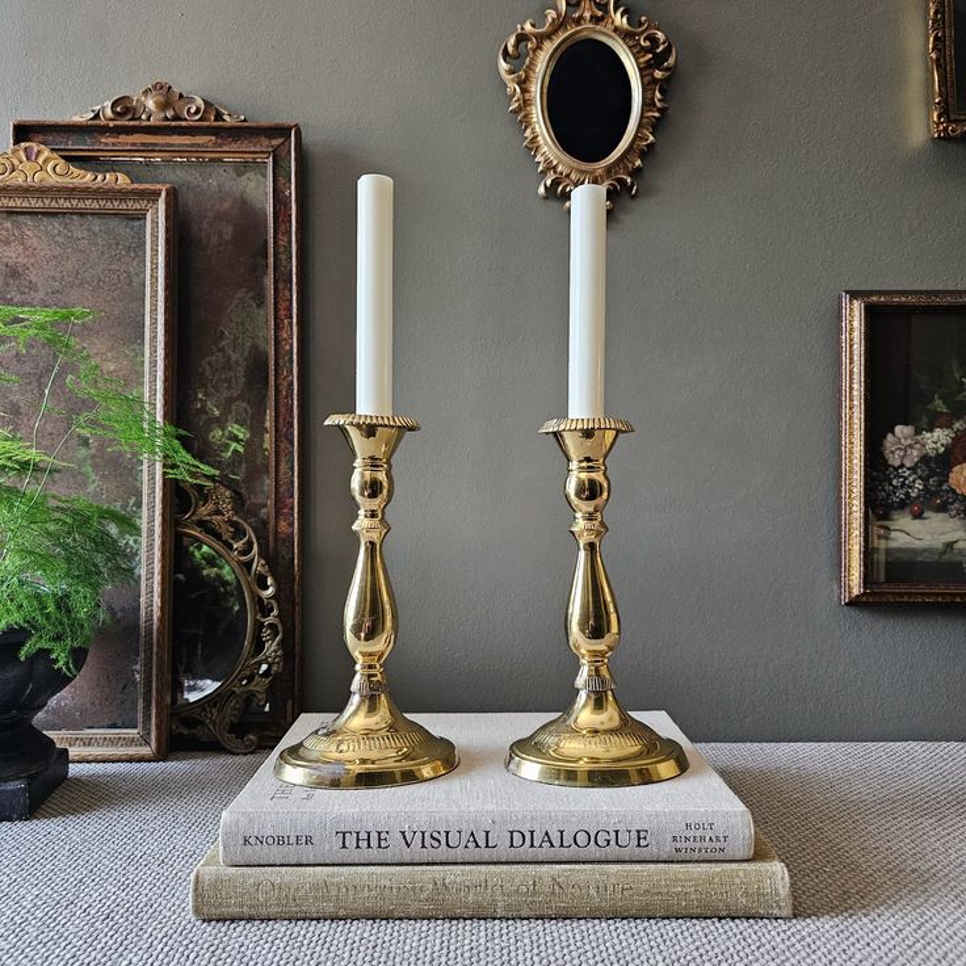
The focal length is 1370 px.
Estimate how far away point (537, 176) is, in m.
0.900
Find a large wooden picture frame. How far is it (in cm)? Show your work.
Position in the image: (229, 360)
Endpoints: (192, 97), (271, 743)
Span in pixels = √((271 - 192)² + (743 - 97)²) = 651 px
Real span ≈ 42.1 cm
Distance from the camera = focal length × real span / span in pixels = 1370 × 42.1 / 651 = 88.6 cm
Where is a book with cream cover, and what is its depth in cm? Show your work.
Position in the image: (496, 887)
Endpoints: (192, 893), (790, 887)
Span in pixels = √((790 - 192)² + (893 - 887)²) = 598 px
Real span ≈ 28.3 cm
Distance from the camera = focal length × real span / span in pixels = 1370 × 28.3 / 598 = 64.8 cm
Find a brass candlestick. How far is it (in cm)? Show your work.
Position in the image: (369, 642)
Endpoints: (366, 786), (374, 416)
Span in pixels = √((374 - 366)² + (786 - 416)²) = 370 px
Real span ≈ 19.6 cm
Distance from the camera = focal length × real span / span in pixels = 1370 × 19.6 / 370 = 72.6 cm
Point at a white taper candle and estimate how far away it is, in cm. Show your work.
Position in the image: (374, 295)
Endpoints: (372, 414), (374, 175)
Span in pixels = √((374 - 372)² + (414 - 175)²) = 239 px
Real span ≈ 12.7 cm
Distance from the camera = focal length × real span / span in pixels = 1370 × 12.7 / 239 = 72.8 cm
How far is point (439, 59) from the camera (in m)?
0.899
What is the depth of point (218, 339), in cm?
88.9
